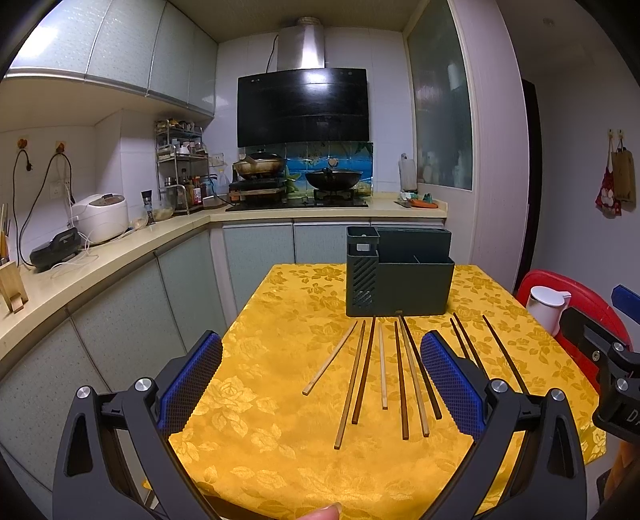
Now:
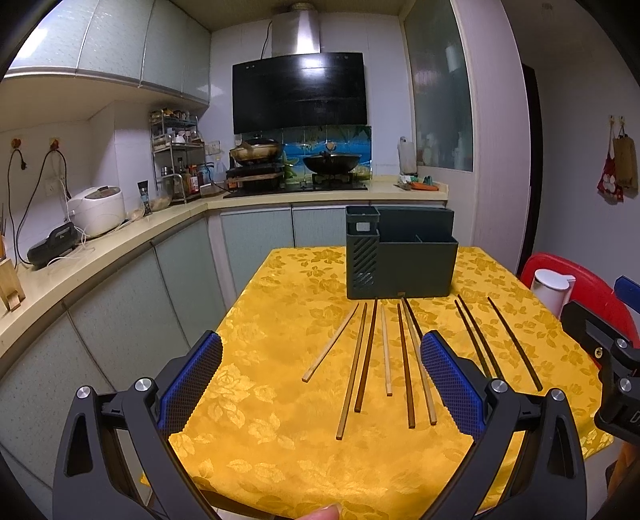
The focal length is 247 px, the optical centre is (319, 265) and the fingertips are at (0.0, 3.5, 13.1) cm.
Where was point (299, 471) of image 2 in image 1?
[300, 477]
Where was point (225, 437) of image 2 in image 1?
[229, 446]
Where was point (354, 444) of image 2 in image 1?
[351, 453]
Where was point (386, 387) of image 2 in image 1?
[382, 401]
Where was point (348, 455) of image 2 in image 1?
[345, 463]
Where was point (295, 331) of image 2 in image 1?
[295, 347]
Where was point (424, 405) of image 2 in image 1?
[417, 418]
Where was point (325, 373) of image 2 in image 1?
[324, 387]
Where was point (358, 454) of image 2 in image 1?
[354, 463]
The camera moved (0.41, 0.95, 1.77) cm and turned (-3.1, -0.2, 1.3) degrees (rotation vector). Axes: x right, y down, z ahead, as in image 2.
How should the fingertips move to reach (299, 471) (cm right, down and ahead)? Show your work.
In image 1: (300, 477)
Lens distortion: too large to triangulate
Depth ~ 17.4 cm
Right of the camera ~ -1.9 cm
Down from the camera ~ 19.5 cm
Offset = (right, down, depth) - fingertips = (-1.9, 19.5, 17.4) - (0.0, 3.5, 13.1) = (-1.9, 16.0, 4.3) cm
Would the fingertips close on that exact spot? no
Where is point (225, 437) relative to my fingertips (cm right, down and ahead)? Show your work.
In image 1: (229, 446)
Lens distortion: large, but it has little effect on this depth
With the camera's turn undone = (229, 446) rotated by (3.1, 0.2, -1.3) degrees = (237, 428)
Parallax in x = 237 - 225 = 12 px
Pixels from centre = 237 - 319 = -82 px
Depth = (focal length * move right - pixels from centre * move ahead) / parallax = (247 * 0.41 - (-82) * 1.77) / 12 = (101.27 - (-145.14)) / 12 = 246.41 / 12 = 20.5 cm
Right of the camera ~ -10.1 cm
Down from the camera ~ 18.6 cm
Offset = (right, down, depth) - fingertips = (-10.1, 18.6, 20.5) - (0.0, 3.5, 13.1) = (-10.1, 15.1, 7.4) cm
Would the fingertips close on that exact spot? no
